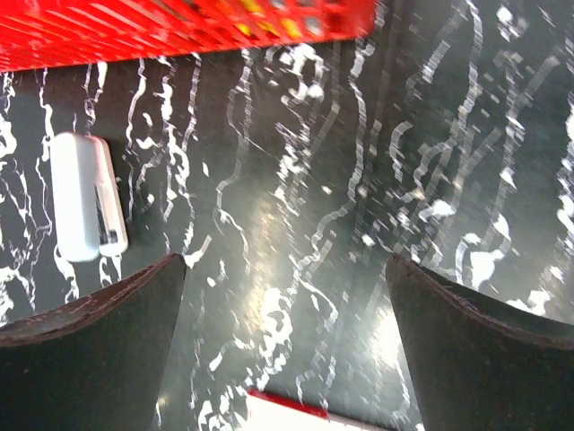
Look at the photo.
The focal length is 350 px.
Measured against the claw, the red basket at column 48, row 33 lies left.
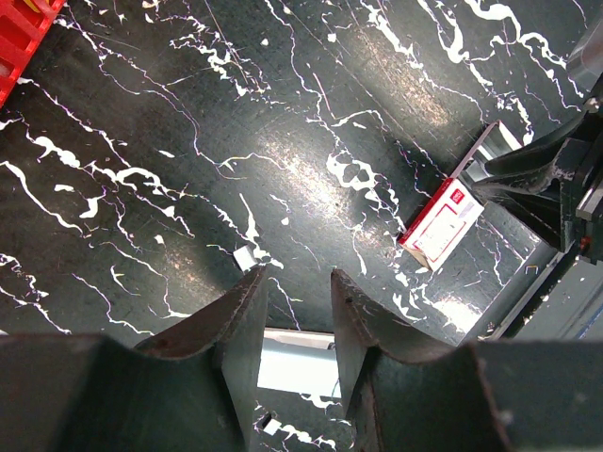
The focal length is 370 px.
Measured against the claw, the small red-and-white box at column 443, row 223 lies right.
